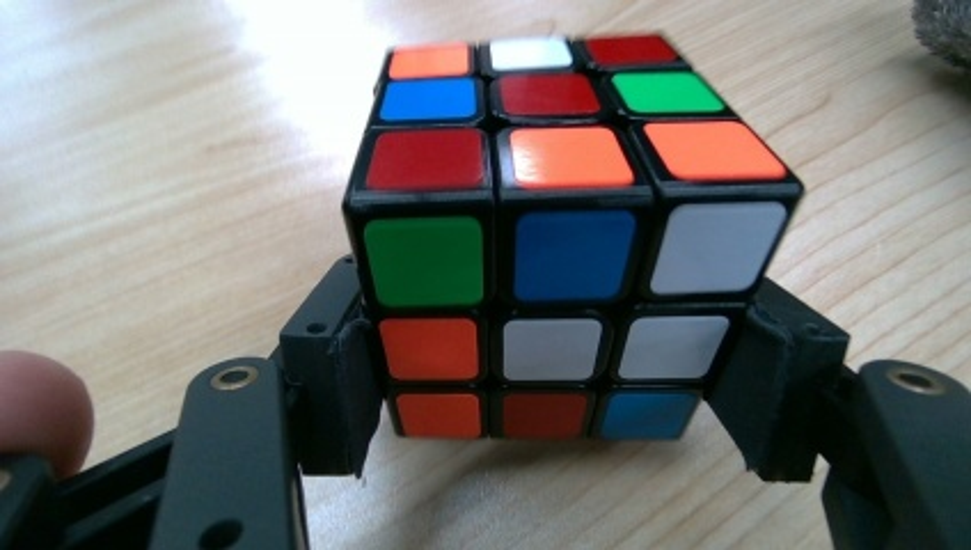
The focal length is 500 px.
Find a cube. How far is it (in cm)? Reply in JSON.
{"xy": [562, 241], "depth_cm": 6.3}
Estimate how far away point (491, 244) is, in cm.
6.3
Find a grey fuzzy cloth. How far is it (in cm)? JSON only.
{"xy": [944, 28], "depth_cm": 16.0}
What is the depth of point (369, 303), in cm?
7.0
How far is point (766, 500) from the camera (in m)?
0.10
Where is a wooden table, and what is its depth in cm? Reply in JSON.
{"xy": [161, 195], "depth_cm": 15.6}
